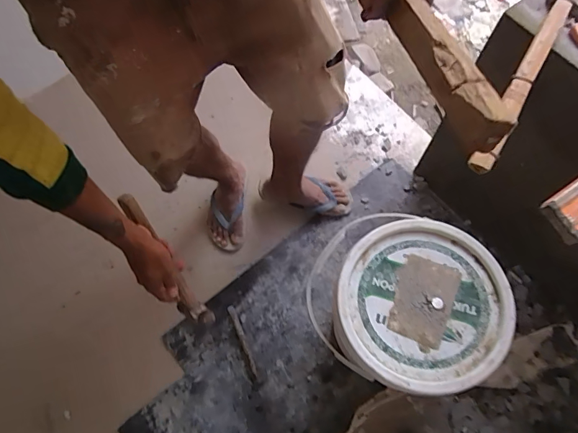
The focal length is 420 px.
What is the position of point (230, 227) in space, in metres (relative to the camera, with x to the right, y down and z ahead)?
(-0.152, 0.028, 1.089)

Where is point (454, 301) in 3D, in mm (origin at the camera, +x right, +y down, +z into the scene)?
(296, 152, 759)

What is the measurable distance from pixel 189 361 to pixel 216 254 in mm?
275

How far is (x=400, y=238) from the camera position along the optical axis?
0.79 meters

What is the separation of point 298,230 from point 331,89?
52.4 centimetres

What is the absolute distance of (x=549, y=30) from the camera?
2.166 ft

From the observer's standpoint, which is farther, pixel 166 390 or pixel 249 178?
pixel 249 178

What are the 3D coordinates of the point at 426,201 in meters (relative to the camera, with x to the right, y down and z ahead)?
(0.378, -0.040, 1.170)

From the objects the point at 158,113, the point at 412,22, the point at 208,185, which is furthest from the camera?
the point at 208,185

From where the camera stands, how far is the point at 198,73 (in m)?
0.60

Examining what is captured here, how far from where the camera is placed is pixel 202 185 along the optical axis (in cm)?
114.7

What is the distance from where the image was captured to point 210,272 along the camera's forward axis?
1087 millimetres

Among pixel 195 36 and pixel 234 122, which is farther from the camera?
pixel 234 122

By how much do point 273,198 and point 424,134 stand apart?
0.48 m

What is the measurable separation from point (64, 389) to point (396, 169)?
1038 mm

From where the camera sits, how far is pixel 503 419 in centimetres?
94.4

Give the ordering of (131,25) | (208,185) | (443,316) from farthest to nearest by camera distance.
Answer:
1. (208,185)
2. (443,316)
3. (131,25)

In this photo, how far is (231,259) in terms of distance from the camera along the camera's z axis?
3.596 ft

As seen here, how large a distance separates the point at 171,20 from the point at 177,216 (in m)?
0.65

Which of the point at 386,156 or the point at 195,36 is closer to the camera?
the point at 195,36

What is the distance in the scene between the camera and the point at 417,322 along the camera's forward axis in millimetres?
750

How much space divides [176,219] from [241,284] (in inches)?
9.86

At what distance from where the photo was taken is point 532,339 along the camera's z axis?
992 mm
